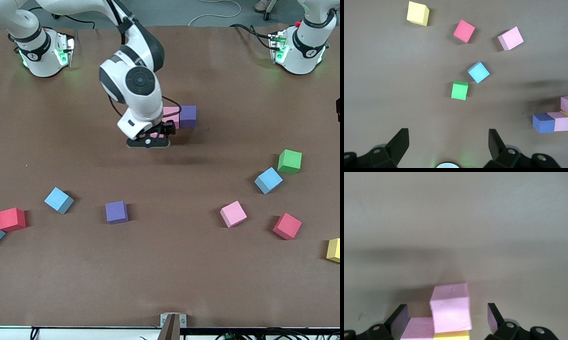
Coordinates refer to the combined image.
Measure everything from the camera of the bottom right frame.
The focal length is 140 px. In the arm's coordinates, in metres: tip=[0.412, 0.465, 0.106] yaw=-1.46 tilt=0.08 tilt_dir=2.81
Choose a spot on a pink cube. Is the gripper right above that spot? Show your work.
Pink cube: at (450, 307)
Going straight down, the gripper lands at: (452, 276)
Gap right in the image ≈ 0.001 m
Gap up in the image ≈ -0.029 m
Image right, in the arm's axes = (cos(yaw), sin(yaw)) = (cos(-1.46), sin(-1.46)) = (0.111, -0.994)
Image up, in the arm's axes = (-sin(yaw), cos(yaw)) = (0.994, 0.111)
Move = gap right · image right + gap up · image up = 0.001 · (0.111, -0.994) + (-0.029) · (0.994, 0.111) = (-0.029, -0.004) m
Target = tip + move = (0.412, 0.465) + (-0.029, -0.004) = (0.383, 0.461) m
Length of the move = √((-0.029)² + (-0.004)²) = 0.029 m
Lined up (within 0.02 m)? 0.029 ≥ 0.02, so no
